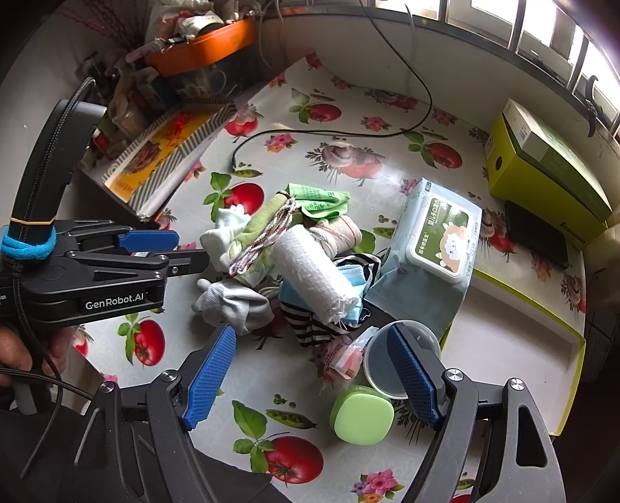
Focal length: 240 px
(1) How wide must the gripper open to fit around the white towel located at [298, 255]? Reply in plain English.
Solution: Approximately 4.3 cm.
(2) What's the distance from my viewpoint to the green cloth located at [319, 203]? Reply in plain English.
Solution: It's about 30.0 cm away.
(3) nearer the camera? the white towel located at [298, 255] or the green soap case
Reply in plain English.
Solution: The green soap case, I think.
